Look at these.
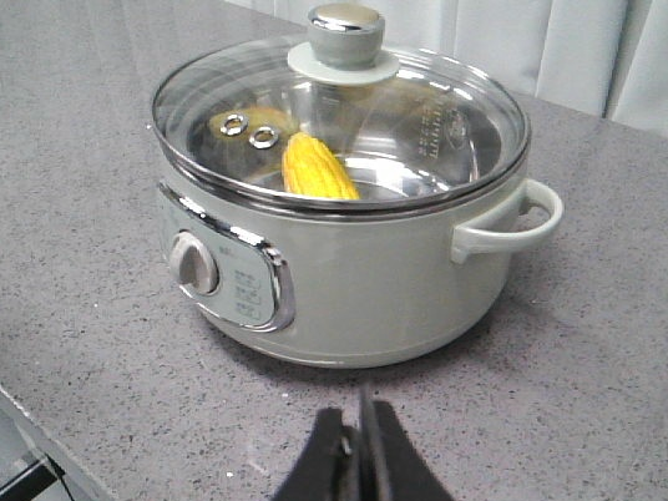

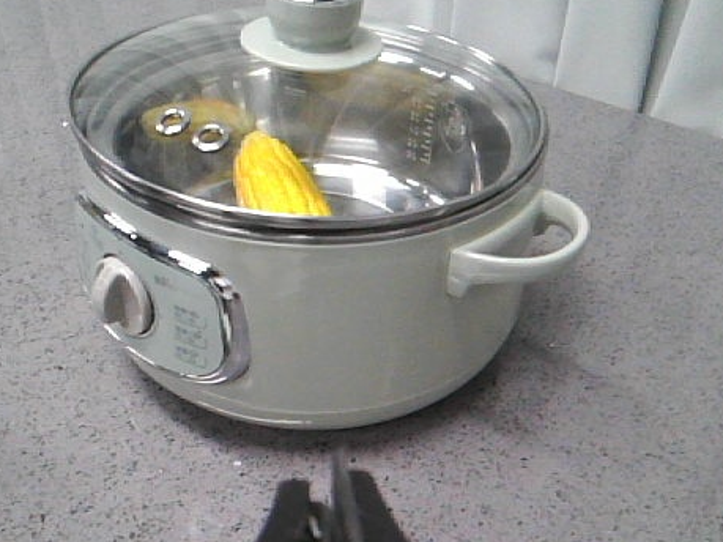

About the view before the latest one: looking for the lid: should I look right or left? left
